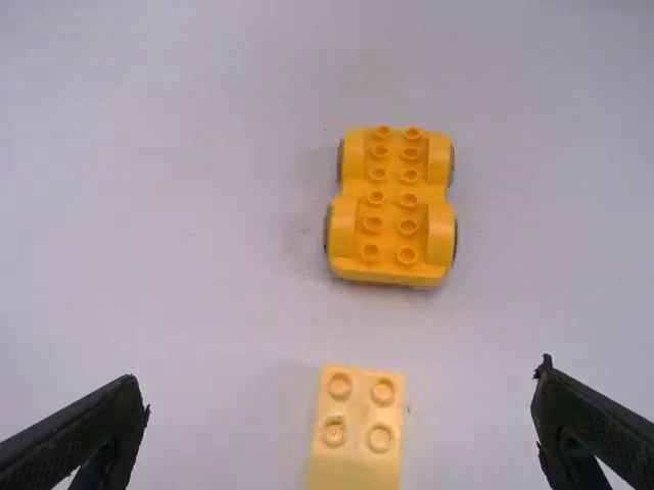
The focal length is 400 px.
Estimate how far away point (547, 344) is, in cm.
17.5
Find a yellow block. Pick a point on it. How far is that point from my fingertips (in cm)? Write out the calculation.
Where the fingertips would meet: pixel (337, 393), depth ≈ 9.5 cm
Yellow block: pixel (360, 412), depth ≈ 14.4 cm
Forward = object depth − fingertip depth = 14.4 − 9.5 = 4.9 cm
Right of the fingertips ≈ 0.8 cm
Down from the fingertips ≈ 2.5 cm
Total distance = √(forward² + right² + down²) = √(4.9² + 0.8² + 2.5²) = 5.6 cm
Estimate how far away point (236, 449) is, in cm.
15.7
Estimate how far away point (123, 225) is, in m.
0.223
